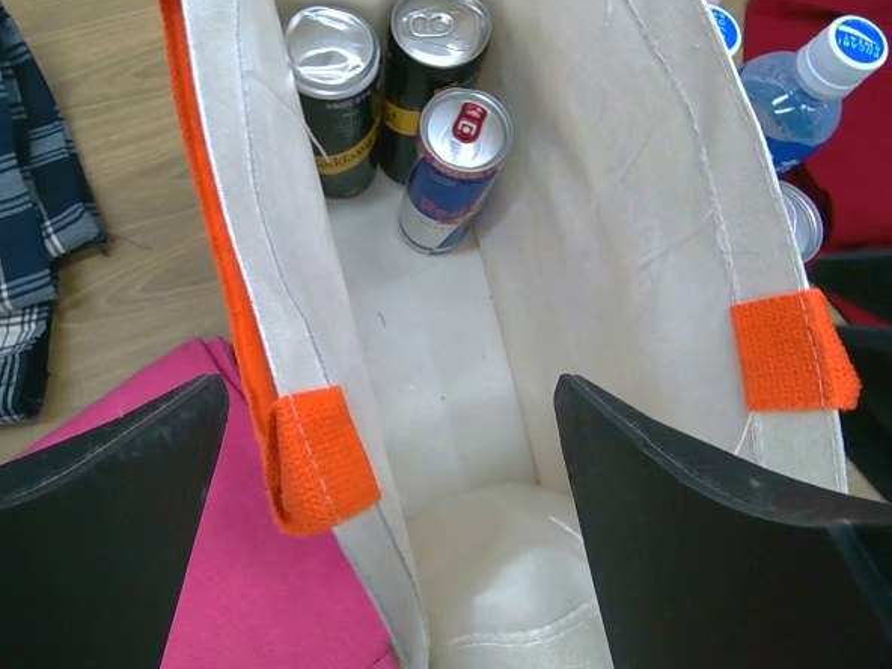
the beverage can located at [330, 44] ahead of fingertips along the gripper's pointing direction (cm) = 22.3
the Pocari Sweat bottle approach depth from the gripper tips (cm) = 19.3
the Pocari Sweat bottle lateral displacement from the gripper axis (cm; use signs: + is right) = 19.8
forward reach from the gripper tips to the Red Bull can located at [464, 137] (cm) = 19.7
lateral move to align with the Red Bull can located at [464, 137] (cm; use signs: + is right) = 3.4
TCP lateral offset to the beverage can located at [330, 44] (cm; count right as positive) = -3.7
